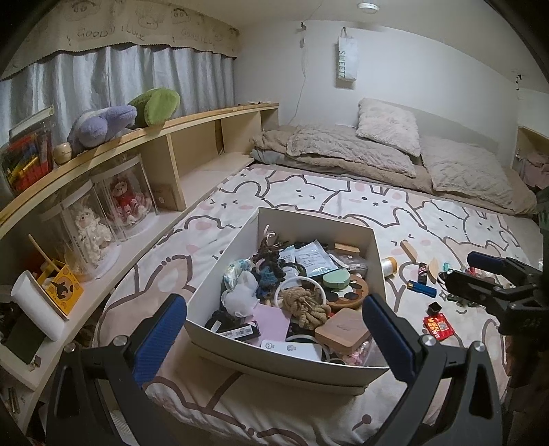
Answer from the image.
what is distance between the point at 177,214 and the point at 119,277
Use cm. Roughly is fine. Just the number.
27

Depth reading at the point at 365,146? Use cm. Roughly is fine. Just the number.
94

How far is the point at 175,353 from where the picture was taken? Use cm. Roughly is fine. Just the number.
29

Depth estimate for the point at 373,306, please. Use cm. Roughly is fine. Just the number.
10

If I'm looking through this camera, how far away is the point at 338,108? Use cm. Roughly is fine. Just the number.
115

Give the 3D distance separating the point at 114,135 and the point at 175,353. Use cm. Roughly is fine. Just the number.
44

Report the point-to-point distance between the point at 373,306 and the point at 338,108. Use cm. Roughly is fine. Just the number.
142

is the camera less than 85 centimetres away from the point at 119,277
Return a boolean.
True

